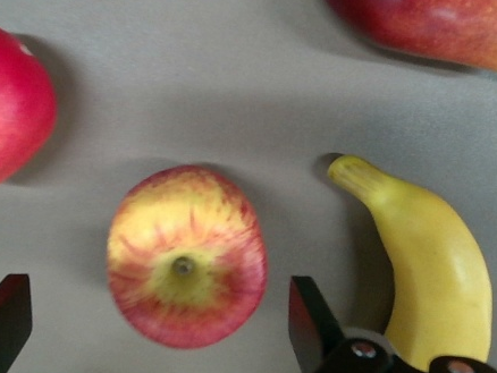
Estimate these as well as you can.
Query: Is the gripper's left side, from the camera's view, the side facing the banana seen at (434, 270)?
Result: no
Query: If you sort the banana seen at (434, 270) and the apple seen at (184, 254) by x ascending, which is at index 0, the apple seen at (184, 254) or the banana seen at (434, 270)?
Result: the apple
